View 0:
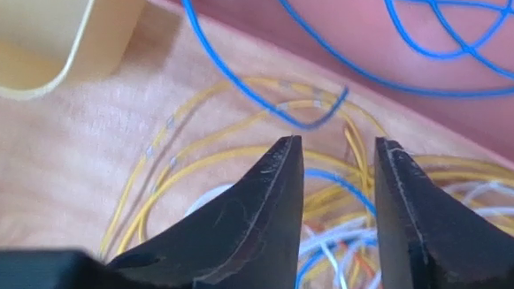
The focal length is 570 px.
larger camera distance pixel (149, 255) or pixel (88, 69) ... Pixel (88, 69)
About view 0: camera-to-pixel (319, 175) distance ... 22.8 centimeters
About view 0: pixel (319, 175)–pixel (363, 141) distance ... 2.2 centimeters
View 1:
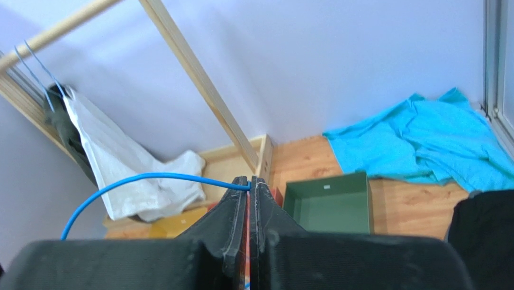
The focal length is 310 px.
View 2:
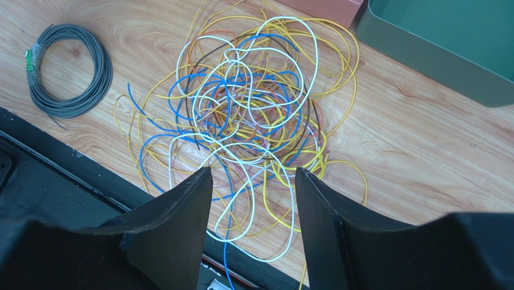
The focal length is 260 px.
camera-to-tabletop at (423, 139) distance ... 28.8 centimeters
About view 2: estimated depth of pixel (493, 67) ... 28.0 centimeters
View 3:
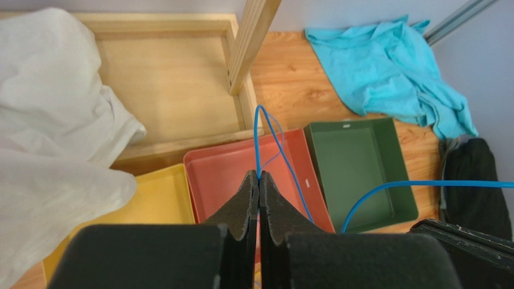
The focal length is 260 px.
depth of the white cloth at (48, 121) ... 33.7 centimeters
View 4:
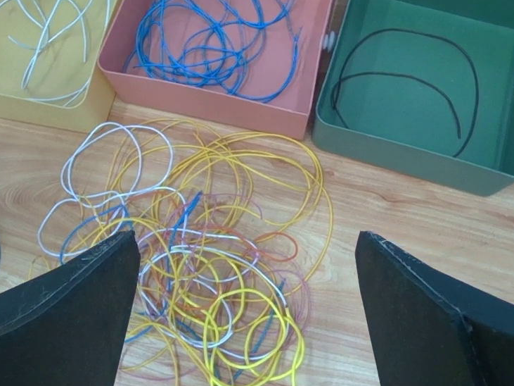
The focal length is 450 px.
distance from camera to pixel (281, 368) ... 38.0 centimeters
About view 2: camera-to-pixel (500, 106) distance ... 26.6 centimeters
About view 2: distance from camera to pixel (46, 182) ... 34.4 centimeters
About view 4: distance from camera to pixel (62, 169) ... 43.6 centimeters
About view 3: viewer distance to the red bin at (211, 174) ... 43.7 centimeters
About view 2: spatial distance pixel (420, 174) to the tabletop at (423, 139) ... 3.9 centimeters
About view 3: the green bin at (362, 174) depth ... 52.2 centimeters
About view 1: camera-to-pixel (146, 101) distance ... 91.5 centimeters
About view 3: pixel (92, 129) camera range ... 34.7 centimeters
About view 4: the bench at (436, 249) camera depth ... 40.7 centimeters
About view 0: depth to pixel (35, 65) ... 21.0 centimeters
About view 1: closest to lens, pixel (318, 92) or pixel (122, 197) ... Pixel (122, 197)
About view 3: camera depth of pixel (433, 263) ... 3.0 centimeters
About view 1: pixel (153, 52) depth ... 79.8 centimeters
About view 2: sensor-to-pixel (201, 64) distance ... 31.8 centimeters
